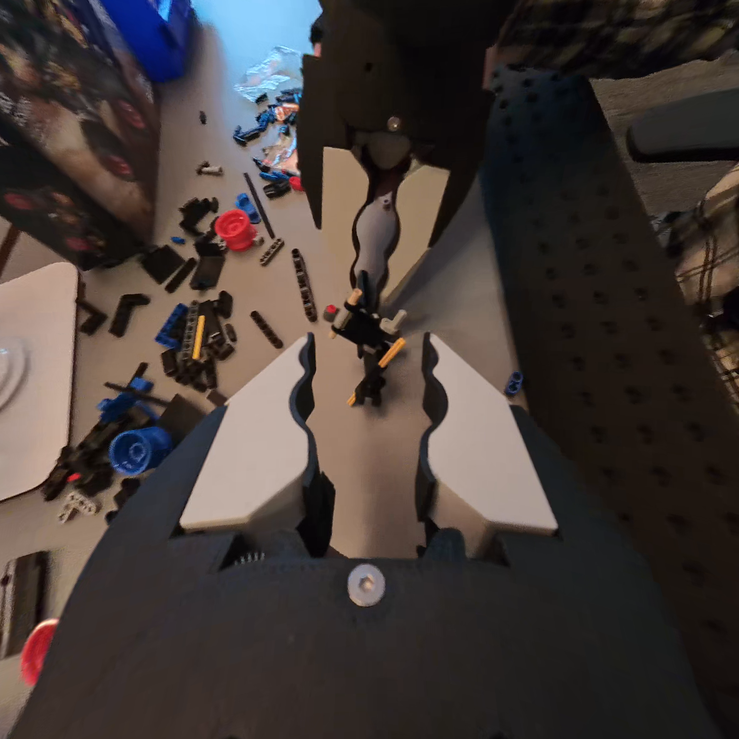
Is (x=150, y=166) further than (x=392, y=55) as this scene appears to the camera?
Yes

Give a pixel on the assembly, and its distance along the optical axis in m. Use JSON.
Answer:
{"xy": [366, 340], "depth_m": 0.190}

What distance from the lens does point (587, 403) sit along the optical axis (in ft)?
0.578

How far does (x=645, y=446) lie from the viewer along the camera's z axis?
16.4cm

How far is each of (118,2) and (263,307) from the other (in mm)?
394

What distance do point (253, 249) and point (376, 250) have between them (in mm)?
115

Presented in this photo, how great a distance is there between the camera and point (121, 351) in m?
0.270

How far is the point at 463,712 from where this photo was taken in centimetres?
3.8

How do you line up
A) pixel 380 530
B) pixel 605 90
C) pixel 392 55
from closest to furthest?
pixel 392 55 < pixel 380 530 < pixel 605 90

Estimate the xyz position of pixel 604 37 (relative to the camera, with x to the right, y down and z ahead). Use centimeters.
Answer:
(15.9, -22.5, 21.0)

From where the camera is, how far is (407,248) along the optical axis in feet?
0.609

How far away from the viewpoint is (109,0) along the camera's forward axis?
33.1cm

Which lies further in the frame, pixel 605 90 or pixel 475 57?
pixel 605 90

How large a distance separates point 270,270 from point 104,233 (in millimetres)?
152

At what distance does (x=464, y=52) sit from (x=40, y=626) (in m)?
0.374

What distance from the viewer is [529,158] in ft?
0.794

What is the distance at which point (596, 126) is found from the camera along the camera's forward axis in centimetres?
24.2

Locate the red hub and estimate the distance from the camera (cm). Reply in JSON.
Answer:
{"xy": [234, 228], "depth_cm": 28.0}

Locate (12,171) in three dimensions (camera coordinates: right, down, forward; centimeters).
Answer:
(-25.5, -14.1, 22.1)
